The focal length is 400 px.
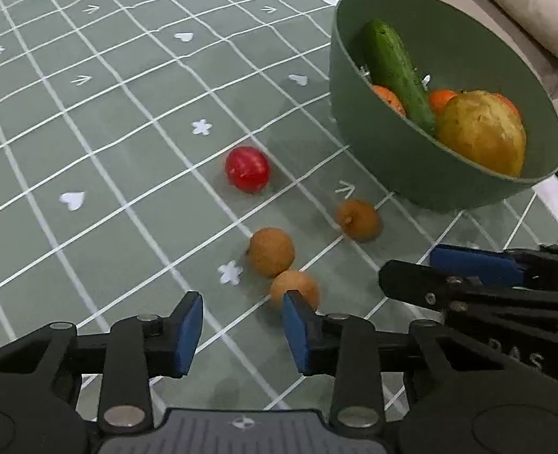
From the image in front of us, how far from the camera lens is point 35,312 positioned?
7.30 inches

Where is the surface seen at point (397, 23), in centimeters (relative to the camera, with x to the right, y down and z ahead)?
(10.6, -17.3, 30.1)

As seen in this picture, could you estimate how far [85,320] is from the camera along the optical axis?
0.192 metres

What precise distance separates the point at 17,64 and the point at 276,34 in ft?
0.758

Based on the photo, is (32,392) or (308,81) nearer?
(32,392)

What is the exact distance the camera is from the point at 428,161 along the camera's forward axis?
0.209 m

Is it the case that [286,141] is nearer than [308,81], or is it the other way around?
[286,141]

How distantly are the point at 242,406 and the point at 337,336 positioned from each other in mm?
110

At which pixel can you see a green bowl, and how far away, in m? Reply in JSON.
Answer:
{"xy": [379, 148], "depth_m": 0.232}

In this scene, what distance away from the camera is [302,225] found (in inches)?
9.78

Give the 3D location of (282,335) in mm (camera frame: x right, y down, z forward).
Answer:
(2, 60, 214)

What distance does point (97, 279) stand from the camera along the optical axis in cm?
20.3

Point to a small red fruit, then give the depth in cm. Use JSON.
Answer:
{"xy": [248, 168], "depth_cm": 23.5}

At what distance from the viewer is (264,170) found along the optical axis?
0.783 ft

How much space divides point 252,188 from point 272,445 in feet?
0.635

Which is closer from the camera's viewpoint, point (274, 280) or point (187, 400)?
point (187, 400)

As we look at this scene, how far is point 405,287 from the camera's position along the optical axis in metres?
0.168

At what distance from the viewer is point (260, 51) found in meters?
0.316

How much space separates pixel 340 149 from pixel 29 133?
224 mm
